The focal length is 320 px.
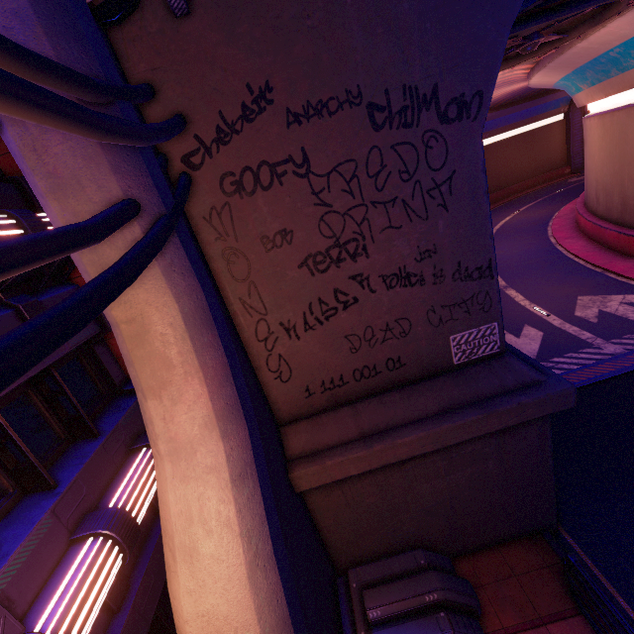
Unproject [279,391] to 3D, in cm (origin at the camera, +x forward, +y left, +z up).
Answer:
(588, 69, -139)

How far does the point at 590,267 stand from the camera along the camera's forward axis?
721 inches

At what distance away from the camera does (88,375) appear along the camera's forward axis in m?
6.95

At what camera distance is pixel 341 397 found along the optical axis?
6031mm

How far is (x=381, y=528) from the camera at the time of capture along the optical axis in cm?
667

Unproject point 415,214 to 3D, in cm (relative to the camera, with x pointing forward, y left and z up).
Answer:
(502, -156, 162)

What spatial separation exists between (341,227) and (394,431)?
372 centimetres

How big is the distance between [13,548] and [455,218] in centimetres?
766

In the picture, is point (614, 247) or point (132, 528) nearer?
point (132, 528)

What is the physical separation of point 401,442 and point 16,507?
5.96 metres

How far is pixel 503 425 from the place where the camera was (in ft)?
18.6

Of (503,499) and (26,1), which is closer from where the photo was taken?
(26,1)

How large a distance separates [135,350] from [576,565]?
778cm

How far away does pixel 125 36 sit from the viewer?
400 centimetres

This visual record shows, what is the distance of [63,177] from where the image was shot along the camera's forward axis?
3.00 meters

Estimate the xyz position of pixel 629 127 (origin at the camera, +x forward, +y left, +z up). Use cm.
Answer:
(1667, -1644, 998)

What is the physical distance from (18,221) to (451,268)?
6938mm

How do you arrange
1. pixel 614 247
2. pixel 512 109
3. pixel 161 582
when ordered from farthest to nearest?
pixel 512 109
pixel 614 247
pixel 161 582

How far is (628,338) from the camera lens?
478 inches

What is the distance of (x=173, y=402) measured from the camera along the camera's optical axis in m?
3.54

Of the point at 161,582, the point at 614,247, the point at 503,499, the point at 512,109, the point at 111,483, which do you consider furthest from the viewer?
the point at 512,109

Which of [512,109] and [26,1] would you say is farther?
[512,109]

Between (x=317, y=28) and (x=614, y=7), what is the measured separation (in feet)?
45.3
